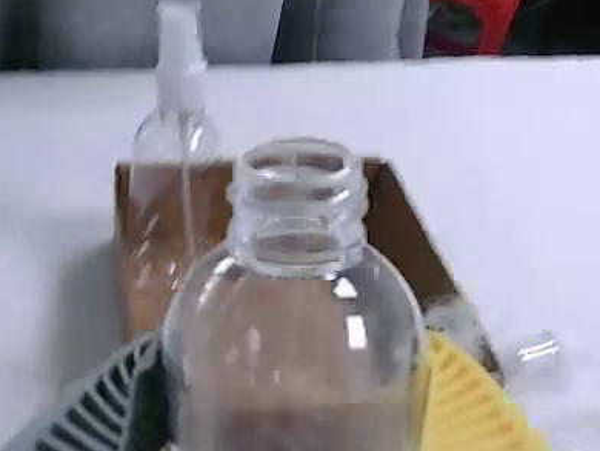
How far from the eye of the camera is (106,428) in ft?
0.308

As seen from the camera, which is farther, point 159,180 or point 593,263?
point 593,263

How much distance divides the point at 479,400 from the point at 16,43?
18.77 inches

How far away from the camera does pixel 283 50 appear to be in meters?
0.573

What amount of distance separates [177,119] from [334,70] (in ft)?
0.948

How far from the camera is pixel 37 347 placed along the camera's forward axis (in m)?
0.329

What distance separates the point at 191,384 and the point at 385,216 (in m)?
0.293

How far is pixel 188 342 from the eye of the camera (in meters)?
0.108

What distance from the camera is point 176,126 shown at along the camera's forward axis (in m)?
0.302

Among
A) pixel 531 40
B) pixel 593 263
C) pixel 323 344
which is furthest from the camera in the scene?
pixel 531 40

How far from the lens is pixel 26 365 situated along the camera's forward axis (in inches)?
12.61

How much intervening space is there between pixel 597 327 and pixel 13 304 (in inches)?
12.57

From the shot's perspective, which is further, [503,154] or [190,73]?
[503,154]

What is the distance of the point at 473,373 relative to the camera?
0.109 metres

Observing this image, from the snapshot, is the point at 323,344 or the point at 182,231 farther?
the point at 182,231

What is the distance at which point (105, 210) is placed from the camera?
40.3cm

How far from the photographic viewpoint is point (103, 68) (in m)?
0.504

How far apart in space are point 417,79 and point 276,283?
1.631ft

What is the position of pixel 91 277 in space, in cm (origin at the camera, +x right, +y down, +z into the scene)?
(-11.1, 2.8, 36.5)

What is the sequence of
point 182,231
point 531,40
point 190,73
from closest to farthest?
point 190,73
point 182,231
point 531,40

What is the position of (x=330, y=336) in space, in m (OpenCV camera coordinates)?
(0.004, 0.016, 0.103)

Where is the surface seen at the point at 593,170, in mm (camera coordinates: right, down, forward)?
(213, -41, 520)

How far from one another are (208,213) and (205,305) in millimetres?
246
